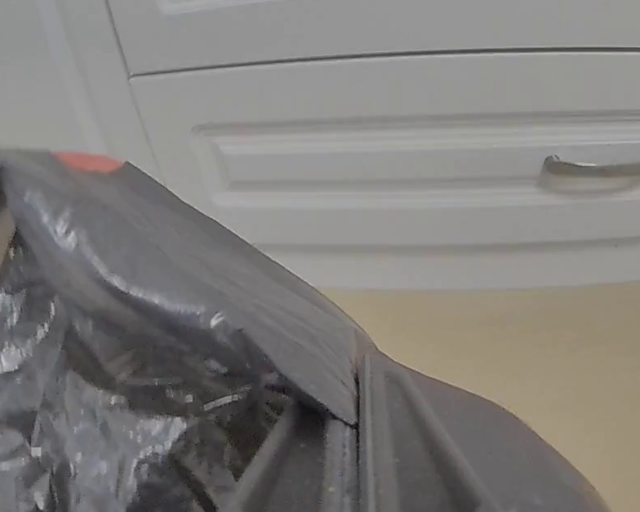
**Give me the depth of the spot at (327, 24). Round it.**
Roughly 0.26m from the viewpoint.

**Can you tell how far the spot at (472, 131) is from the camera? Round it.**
It's 0.30m away.

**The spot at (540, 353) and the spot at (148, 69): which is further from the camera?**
The spot at (540, 353), I'd say.

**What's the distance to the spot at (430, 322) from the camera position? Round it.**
Roughly 0.42m from the viewpoint.

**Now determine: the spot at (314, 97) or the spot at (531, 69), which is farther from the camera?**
The spot at (314, 97), by depth.

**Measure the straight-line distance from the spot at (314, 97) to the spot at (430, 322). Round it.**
approx 0.25m

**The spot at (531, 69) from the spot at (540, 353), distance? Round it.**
Roughly 0.26m.

